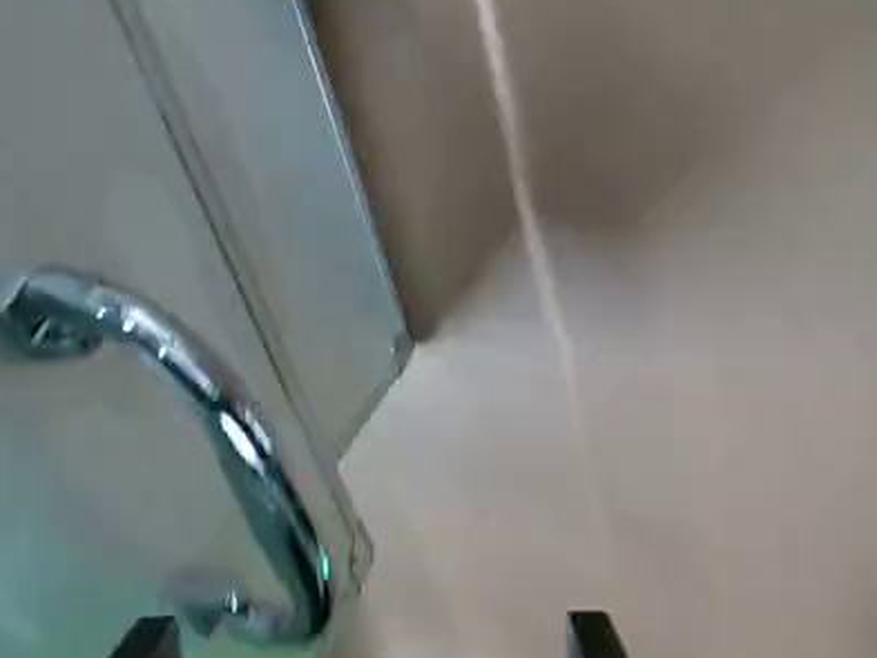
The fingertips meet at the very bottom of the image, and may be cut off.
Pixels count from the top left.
The remaining forward travel before the fingers are even with the curved metal handle is 2.6 centimeters.
The sideways correction needed to align the end effector with the curved metal handle is 6.6 centimeters left.
The gripper-frame vertical offset from the gripper line to the curved metal handle comes out to 5.5 centimeters up.
